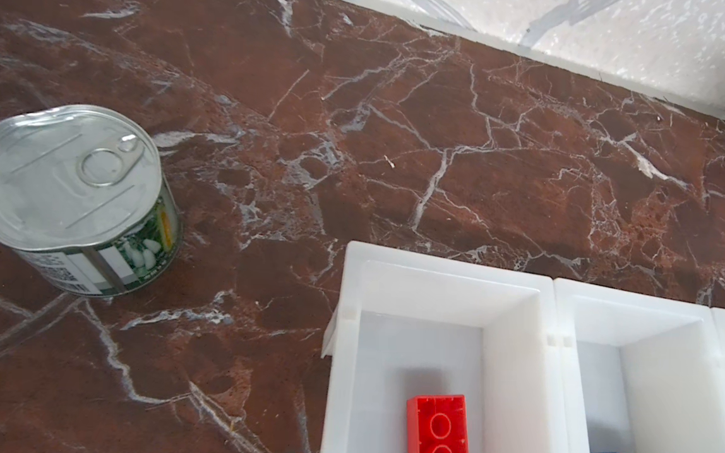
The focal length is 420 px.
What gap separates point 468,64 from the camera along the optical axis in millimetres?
410

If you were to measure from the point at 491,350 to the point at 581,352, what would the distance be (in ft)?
0.282

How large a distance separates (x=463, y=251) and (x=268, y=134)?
16.7 cm

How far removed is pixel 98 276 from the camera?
0.243 m

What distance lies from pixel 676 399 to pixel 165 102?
39.9 centimetres

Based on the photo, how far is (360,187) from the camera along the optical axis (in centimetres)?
32.9

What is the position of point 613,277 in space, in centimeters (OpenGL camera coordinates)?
(22.0, -4.2, -33.9)

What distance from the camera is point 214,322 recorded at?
0.270 m

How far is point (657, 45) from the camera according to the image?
45.0 centimetres

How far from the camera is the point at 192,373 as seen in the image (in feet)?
0.842

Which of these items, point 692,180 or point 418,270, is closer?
point 418,270

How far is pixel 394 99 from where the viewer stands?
37.2 centimetres

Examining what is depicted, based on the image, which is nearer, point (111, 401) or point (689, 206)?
point (111, 401)

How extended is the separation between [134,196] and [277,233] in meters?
0.091

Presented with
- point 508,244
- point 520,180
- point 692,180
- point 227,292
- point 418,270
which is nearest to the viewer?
point 418,270

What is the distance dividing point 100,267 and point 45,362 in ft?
0.192

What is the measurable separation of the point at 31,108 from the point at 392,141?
0.765 ft

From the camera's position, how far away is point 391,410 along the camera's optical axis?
26.1 centimetres

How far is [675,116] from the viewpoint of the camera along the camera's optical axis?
45.1 centimetres

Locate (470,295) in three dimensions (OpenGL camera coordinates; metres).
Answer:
(0.065, -0.038, -0.242)

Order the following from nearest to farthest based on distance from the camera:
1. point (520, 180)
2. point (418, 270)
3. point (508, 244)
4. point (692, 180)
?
point (418, 270)
point (508, 244)
point (520, 180)
point (692, 180)

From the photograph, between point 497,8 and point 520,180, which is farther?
point 497,8

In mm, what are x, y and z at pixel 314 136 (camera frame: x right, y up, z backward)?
(-33, 64, -339)
